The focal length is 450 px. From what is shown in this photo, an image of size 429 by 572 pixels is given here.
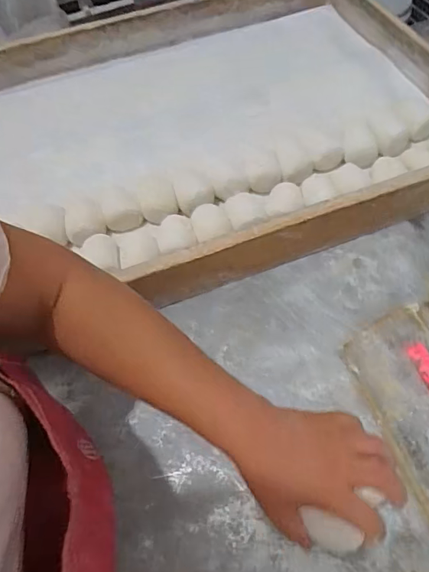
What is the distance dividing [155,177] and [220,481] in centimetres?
38.1

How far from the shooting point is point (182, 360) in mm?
370

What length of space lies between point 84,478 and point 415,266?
43.3cm

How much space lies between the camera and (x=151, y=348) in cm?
36.5

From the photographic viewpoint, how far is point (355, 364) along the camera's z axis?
477mm

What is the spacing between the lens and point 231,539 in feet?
1.37

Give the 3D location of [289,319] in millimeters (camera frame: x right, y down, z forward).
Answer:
(89, 38, 526)

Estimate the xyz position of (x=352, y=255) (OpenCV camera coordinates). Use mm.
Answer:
(178, -39, 568)

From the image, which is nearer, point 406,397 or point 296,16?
point 406,397

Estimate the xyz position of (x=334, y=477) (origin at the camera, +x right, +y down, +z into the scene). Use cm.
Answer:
(10.1, 15.7, 37.4)

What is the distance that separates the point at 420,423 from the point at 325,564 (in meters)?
0.15

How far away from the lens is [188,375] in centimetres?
36.8

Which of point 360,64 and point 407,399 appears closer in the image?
point 407,399

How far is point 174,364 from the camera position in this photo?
14.47 inches

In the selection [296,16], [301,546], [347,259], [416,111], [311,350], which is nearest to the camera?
[301,546]

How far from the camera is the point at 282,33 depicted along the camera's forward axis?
823 millimetres

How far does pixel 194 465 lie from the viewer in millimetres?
455

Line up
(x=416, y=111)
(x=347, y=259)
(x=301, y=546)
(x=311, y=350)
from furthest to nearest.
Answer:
(x=416, y=111)
(x=347, y=259)
(x=311, y=350)
(x=301, y=546)

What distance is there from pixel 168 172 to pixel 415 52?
18.09 inches

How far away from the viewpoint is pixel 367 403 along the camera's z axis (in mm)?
462

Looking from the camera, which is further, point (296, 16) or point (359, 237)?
point (296, 16)

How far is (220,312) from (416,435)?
0.24 m

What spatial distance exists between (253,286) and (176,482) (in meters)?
0.24
